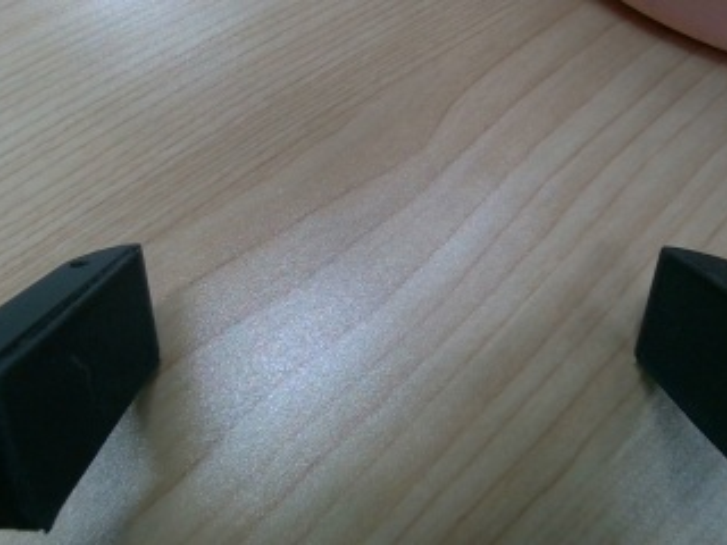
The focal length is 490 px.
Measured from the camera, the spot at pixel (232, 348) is 9.9 cm away.
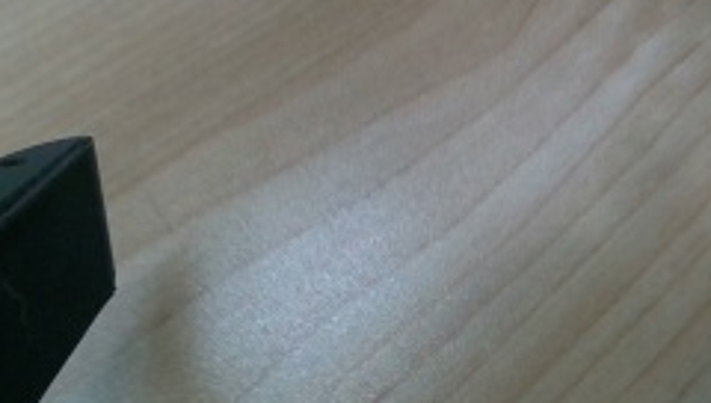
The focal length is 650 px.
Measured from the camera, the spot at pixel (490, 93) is 12.7 cm away.
